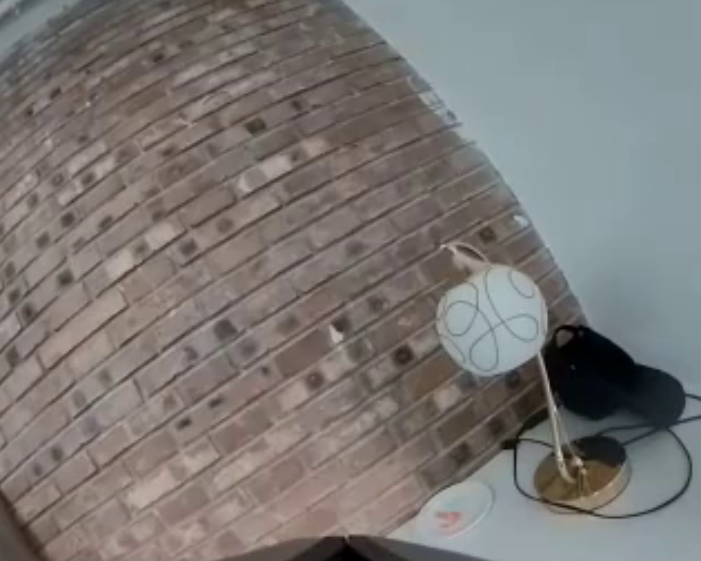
Not the pixel distance, the real one: how far is the surface at <601, 259> from the surface at <519, 286>? (in cm) Answer in JSON. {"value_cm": 42.8}
Not the pixel distance, the real one: how far is the surface at <65, 446> from the surface at <219, 228>? (in cm) Answer in JSON. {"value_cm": 55.4}
Not the pixel distance, the real one: how far is the surface at <312, 361> from the surface at <87, 248>? (in cm) Answer in JSON. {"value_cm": 53.6}
How far away from the viewer does the surface at <601, 259> sit? (in cm) Answer in JSON. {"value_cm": 62.0}
